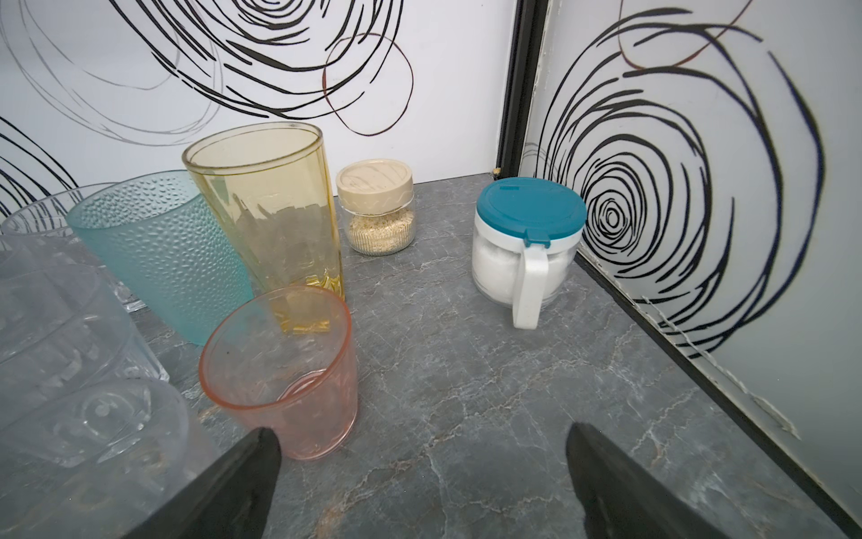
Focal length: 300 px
point-to-point distance the teal tumbler at pixel <145, 223>–the jar at pixel <531, 214>: 25.0 cm.
sensor-to-jar at pixel <531, 214> distance: 22.6 cm.
width across the jar at pixel <531, 214>: 7.8 cm.
